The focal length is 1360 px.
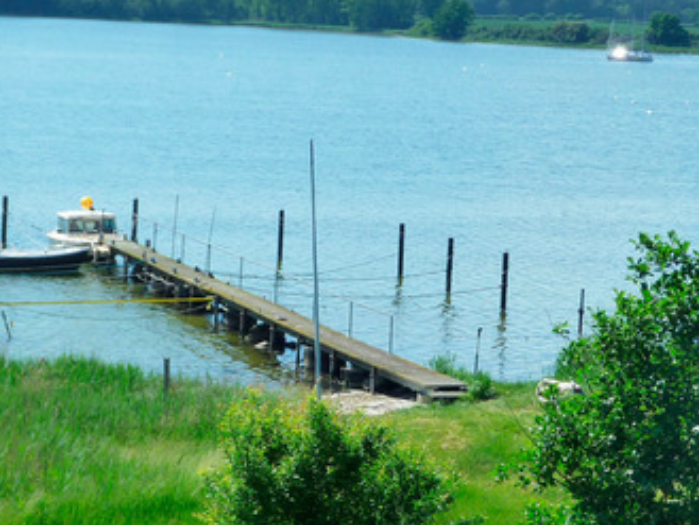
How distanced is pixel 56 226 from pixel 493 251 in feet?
68.7

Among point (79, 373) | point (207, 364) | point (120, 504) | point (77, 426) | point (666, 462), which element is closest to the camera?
point (666, 462)

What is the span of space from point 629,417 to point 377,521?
9.22ft

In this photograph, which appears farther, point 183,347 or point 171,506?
point 183,347

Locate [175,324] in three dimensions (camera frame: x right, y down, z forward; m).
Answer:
(-5.99, 2.14, 47.30)

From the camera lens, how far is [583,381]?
14439 mm

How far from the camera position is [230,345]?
4454cm

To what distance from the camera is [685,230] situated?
67.8 metres

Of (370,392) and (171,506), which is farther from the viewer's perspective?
(370,392)

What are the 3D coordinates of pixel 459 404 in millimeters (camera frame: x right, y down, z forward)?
(2661, 3431, 32514)

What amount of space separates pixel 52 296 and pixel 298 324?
39.3ft

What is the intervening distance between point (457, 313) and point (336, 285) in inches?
233

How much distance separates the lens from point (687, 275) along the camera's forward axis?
1420 cm

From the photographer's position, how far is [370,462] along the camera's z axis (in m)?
13.6

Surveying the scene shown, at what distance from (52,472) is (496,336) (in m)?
26.0

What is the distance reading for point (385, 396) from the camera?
3657 centimetres

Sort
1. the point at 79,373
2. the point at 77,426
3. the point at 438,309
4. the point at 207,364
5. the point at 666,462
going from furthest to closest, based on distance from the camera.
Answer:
the point at 438,309 > the point at 207,364 > the point at 79,373 > the point at 77,426 > the point at 666,462

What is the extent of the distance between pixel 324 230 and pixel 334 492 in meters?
52.9

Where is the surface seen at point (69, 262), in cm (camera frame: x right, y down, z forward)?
(-1112, 1, 5490)

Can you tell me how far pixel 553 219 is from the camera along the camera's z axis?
70.6 meters

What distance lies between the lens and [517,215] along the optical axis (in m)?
71.7

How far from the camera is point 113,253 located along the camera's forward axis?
56.6 metres
